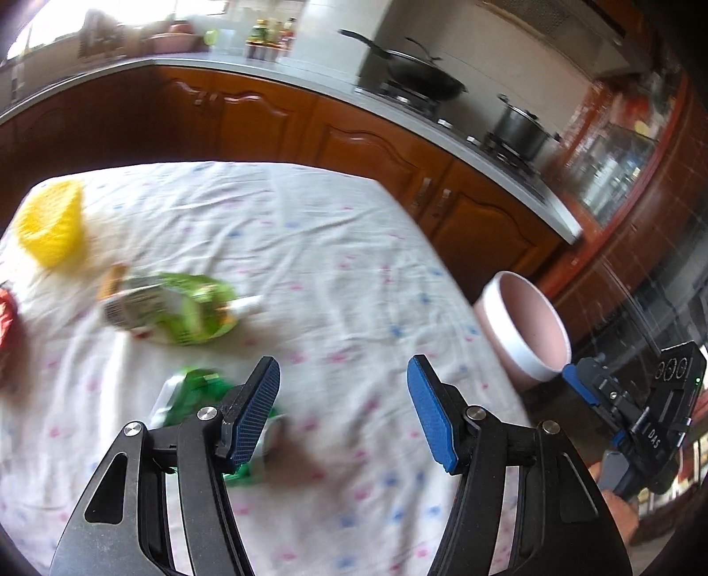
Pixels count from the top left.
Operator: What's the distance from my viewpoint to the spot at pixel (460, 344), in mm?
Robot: around 294 millimeters
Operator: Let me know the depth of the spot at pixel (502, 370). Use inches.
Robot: around 11.5 inches
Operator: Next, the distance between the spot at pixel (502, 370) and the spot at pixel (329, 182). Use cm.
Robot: around 37.6 centimeters
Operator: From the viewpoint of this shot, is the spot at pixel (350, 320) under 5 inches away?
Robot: no
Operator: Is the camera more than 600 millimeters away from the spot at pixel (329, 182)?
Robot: no
